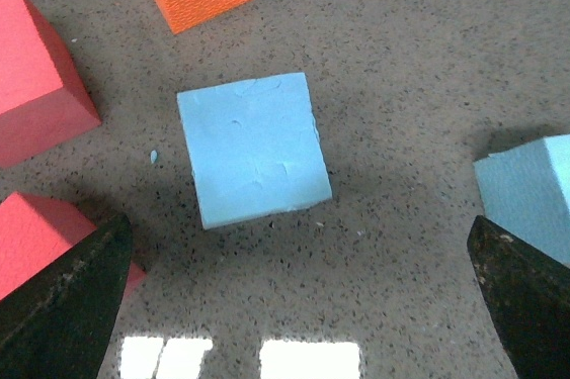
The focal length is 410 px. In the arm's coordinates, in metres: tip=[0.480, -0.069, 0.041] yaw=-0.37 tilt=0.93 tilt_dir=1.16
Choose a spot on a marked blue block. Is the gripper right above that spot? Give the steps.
Marked blue block: at (250, 129)
Going straight down, the gripper lands at: (260, 284)
Gap right in the image ~ -0.011 m
Gap up in the image ~ 0.059 m
Image right, in the arm's axes = (cos(yaw), sin(yaw)) = (cos(-0.37), sin(-0.37)) = (0.932, -0.362)
Image up, in the arm's axes = (-sin(yaw), cos(yaw)) = (0.362, 0.932)
Move = gap right * image right + gap up * image up = -0.011 * (0.932, -0.362) + 0.059 * (0.362, 0.932) = (0.011, 0.059) m
Target = tip + move = (0.480, -0.069) + (0.011, 0.059) = (0.491, -0.010) m
Distance to move = sqrt(0.011**2 + 0.059**2) = 0.060 m
Lined up (within 0.02 m)? 0.060 >= 0.02, so no
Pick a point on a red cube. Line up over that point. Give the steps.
Red cube: at (13, 99)
Going straight down, the gripper lands at: (260, 284)
Gap right in the image ~ -0.114 m
Gap up in the image ~ 0.067 m
Image right, in the arm's axes = (cos(yaw), sin(yaw)) = (cos(-0.37), sin(-0.37)) = (0.932, -0.362)
Image up, in the arm's axes = (-sin(yaw), cos(yaw)) = (0.362, 0.932)
Move = gap right * image right + gap up * image up = -0.114 * (0.932, -0.362) + 0.067 * (0.362, 0.932) = (-0.082, 0.104) m
Target = tip + move = (0.480, -0.069) + (-0.082, 0.104) = (0.398, 0.035) m
Distance to move = sqrt((-0.082)**2 + 0.104**2) = 0.132 m
Lined up already (within 0.02 m)? 0.132 >= 0.02, so no
